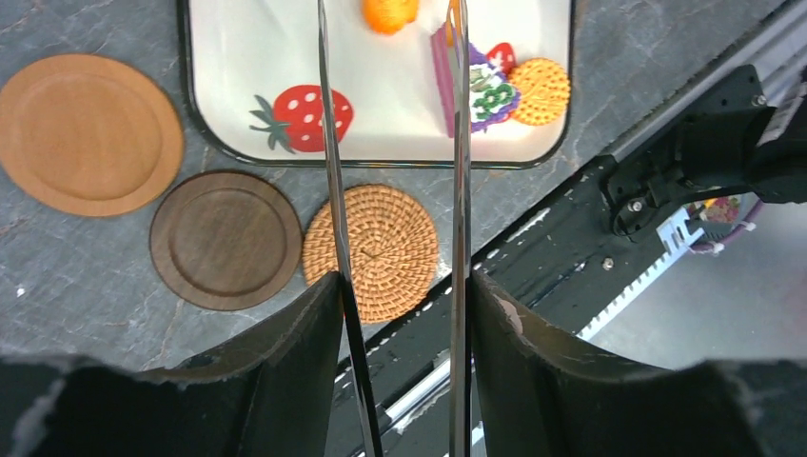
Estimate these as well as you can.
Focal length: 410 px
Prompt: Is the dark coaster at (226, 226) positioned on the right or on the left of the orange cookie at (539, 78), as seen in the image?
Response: left

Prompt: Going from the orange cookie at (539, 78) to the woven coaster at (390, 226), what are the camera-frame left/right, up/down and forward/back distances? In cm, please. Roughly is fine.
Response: left by 11 / down by 11 / back by 1

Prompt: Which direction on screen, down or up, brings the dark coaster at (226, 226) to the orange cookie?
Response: up

